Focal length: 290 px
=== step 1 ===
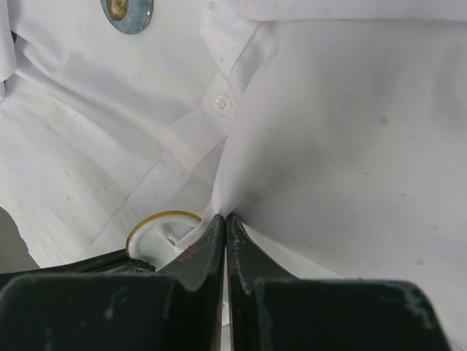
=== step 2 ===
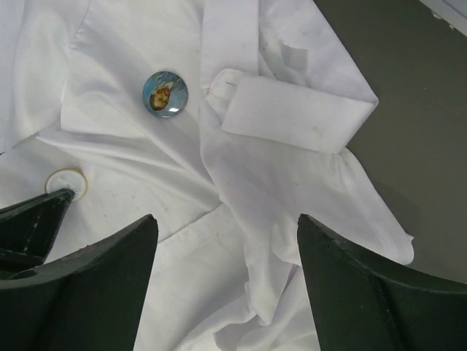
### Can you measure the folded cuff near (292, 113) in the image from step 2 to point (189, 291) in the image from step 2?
Around 8.6 in.

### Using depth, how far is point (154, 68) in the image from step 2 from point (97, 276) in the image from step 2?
About 9.2 in, straight-line.

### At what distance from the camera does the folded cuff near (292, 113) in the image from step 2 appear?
9.2 in.

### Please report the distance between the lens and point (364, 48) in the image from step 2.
It's about 8.7 in away.

